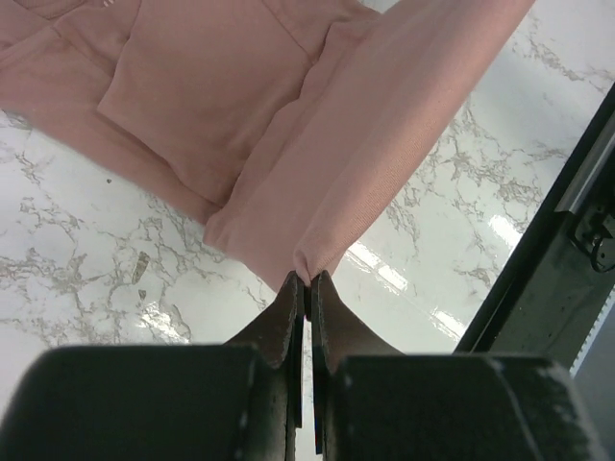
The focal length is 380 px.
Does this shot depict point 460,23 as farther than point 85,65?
No

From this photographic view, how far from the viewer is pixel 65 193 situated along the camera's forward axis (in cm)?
28.2

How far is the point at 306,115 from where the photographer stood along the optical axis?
0.983ft

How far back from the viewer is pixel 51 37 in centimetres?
26.9

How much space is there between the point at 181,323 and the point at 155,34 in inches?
9.08

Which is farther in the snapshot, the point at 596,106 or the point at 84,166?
the point at 596,106

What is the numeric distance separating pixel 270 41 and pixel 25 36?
17.8cm

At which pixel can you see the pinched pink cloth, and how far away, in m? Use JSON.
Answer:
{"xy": [365, 163], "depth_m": 0.142}

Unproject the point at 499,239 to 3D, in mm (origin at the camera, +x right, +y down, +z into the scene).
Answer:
(203, 8, 409)

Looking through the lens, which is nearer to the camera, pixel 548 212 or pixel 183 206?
pixel 183 206

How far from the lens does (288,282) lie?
4.99 inches

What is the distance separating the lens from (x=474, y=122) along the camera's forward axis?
0.395 meters

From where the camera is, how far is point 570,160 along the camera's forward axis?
0.441 metres

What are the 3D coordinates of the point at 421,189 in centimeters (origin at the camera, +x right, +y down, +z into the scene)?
(10.8, -4.2, 37.7)

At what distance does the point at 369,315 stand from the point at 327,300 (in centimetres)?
26.5

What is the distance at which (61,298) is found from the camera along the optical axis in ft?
0.926

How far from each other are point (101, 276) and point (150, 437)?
0.302m

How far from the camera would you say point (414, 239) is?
0.375m
